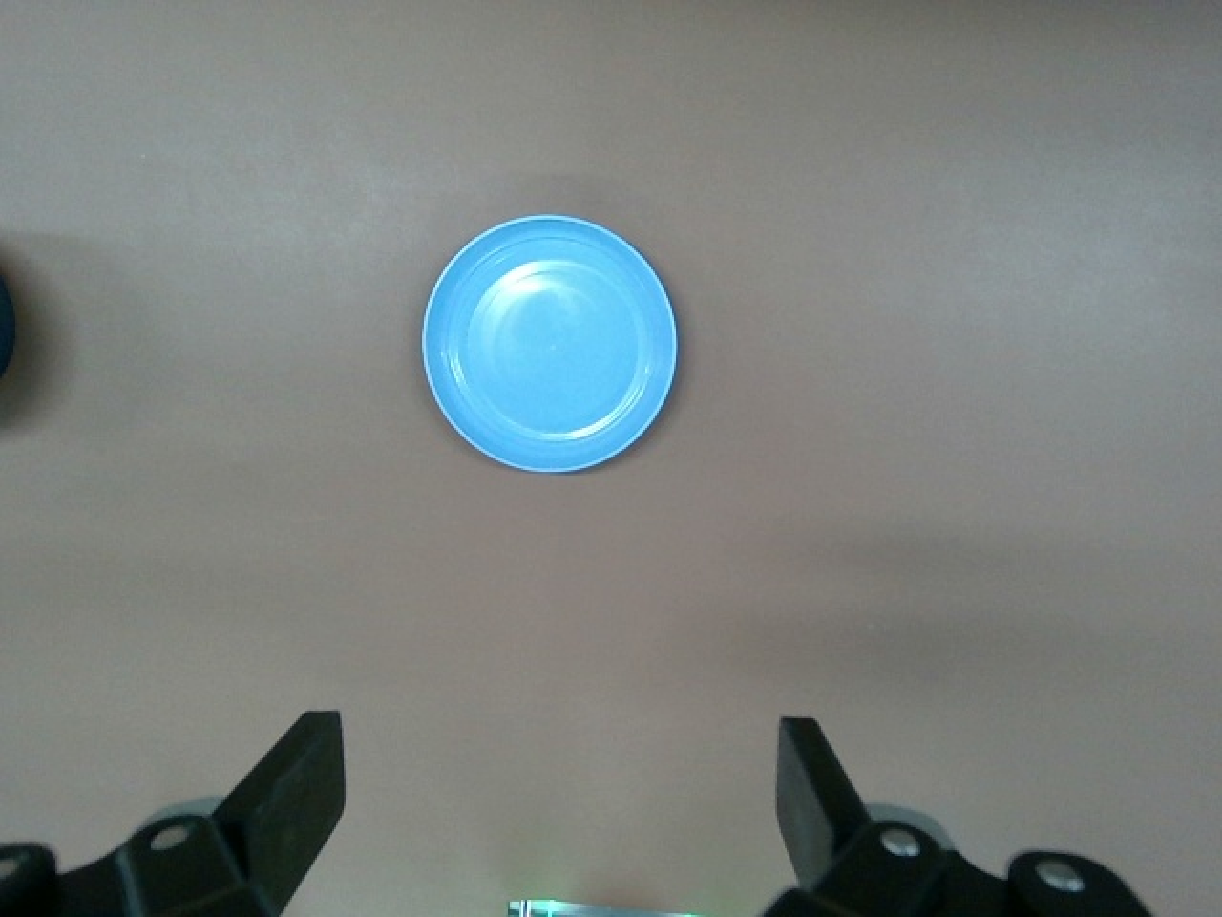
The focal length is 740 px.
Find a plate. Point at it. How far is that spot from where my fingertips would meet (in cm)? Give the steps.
Where the fingertips would meet: pixel (567, 730), depth ≈ 16.4 cm
Plate: pixel (548, 335), depth ≈ 58.7 cm
Ahead = object depth − fingertip depth = 58.7 − 16.4 = 42.3 cm
Right of the fingertips ≈ -4.2 cm
Down from the fingertips ≈ -16.0 cm
Straight-line distance = √(ahead² + right² + down²) = √(42.3² + (-4.2)² + (-16.0)²) = 45.4 cm
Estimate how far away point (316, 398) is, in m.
0.609
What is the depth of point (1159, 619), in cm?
62.3
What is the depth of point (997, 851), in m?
0.661
